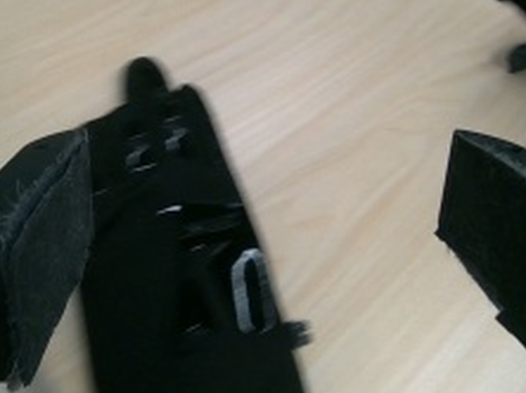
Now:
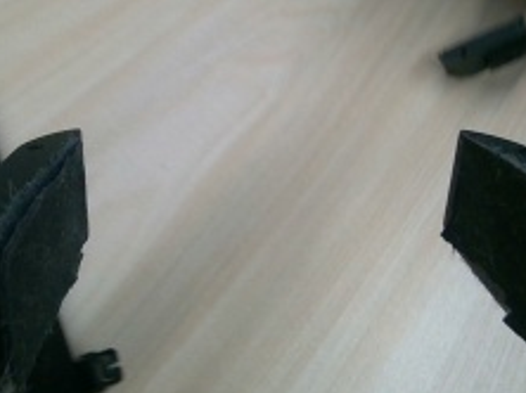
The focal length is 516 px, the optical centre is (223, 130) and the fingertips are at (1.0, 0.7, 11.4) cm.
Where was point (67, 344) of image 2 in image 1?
[279, 312]
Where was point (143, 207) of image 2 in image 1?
[323, 228]
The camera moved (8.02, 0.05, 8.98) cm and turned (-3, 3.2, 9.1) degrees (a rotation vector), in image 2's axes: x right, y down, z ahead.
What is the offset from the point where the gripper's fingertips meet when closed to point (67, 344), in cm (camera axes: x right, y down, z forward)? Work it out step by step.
Match in image 1: (279, 312)
Lens distortion: small
Without the rotation = (279, 312) rotated by (3, -3.2, -9.1) degrees = (275, 273)
Parallax in x = 275 − 67 = 208 px
Pixels from centre = 275 − 223 = 52 px
Depth = (focal length × move right − pixels from centre × move ahead) ÷ parallax = (516 × 8.02 − 52 × 8.98) ÷ 208 = (4138.32 − 466.96) ÷ 208 = 3671.36 ÷ 208 = 17.7 cm
Right of the camera = (x − centre x) × depth ÷ focal length = (67 − 223) × 17.7 ÷ 516 = -5.4 cm
Down from the camera = (y − centre y) × depth ÷ focal length = (344 − 130) × 17.7 ÷ 516 = 7.3 cm
Offset = (right, down, depth) − fingertips = (-5.4, 7.3, 17.7) − (1.0, 0.7, 11.4) = (-6.4, 6.6, 6.3) cm
Is that point where the fingertips would close? no
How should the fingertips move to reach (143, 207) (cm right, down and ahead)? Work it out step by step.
Match in image 1: (323, 228)
Lens distortion: small
Without the rotation = (323, 228) rotated by (3, -3.2, -9.1) degrees = (305, 185)
Parallax in x = 305 − 143 = 162 px
Pixels from centre = 305 − 223 = 82 px
Depth = (focal length × move right − pixels from centre × move ahead) ÷ parallax = (516 × 8.02 − 82 × 8.98) ÷ 162 = (4138.32 − 736.36) ÷ 162 = 3401.96 ÷ 162 = 21.0 cm
Right of the camera = (x − centre x) × depth ÷ focal length = (143 − 223) × 21.0 ÷ 516 = -3.3 cm
Down from the camera = (y − centre y) × depth ÷ focal length = (207 − 130) × 21.0 ÷ 516 = 3.1 cm
Offset = (right, down, depth) − fingertips = (-3.3, 3.1, 21.0) − (1.0, 0.7, 11.4) = (-4.3, 2.4, 9.6) cm
Is that point where the fingertips would close? no
